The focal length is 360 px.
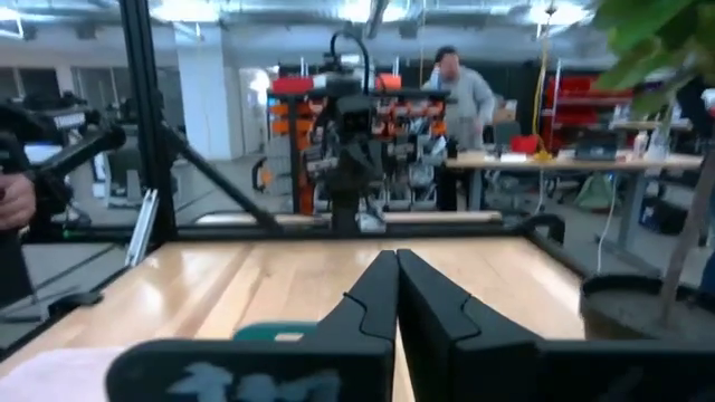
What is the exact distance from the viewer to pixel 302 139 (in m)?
2.545

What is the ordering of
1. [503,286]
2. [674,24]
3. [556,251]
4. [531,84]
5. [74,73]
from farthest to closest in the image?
[74,73] > [531,84] > [556,251] > [503,286] > [674,24]

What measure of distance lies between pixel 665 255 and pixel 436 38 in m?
3.265

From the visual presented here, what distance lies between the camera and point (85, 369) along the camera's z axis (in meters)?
0.333

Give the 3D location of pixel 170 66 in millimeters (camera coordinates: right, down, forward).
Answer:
(-2359, -1703, 4511)

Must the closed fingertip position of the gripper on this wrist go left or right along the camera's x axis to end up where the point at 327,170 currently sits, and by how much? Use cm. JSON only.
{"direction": "left", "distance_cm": 5.7}

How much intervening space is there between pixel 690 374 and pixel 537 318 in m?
0.472

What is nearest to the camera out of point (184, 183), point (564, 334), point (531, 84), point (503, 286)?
point (564, 334)

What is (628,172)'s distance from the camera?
2.652 meters

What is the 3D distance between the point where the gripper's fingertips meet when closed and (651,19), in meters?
0.236

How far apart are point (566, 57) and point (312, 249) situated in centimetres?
487.4

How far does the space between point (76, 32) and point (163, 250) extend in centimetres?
500.7

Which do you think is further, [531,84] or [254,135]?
[254,135]

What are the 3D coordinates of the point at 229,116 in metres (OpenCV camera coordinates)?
(-1.661, -1.102, 4.655)

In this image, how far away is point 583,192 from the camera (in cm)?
359.4

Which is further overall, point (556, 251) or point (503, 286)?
point (556, 251)

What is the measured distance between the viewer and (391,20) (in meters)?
4.386

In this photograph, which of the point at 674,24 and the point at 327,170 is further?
the point at 327,170

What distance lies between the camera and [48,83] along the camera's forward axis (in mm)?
4283

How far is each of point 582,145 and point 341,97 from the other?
2258 millimetres

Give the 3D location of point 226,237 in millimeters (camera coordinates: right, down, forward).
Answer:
(-260, 69, 712)

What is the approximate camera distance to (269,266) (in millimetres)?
605

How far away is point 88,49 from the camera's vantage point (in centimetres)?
423.4

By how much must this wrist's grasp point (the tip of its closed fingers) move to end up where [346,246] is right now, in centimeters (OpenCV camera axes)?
(-3.3, 6.5, 57.9)

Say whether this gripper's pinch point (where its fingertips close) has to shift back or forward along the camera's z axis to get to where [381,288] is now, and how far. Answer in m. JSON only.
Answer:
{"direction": "back", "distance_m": 0.032}

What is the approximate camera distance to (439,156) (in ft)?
7.118

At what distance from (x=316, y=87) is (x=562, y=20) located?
3.661 metres
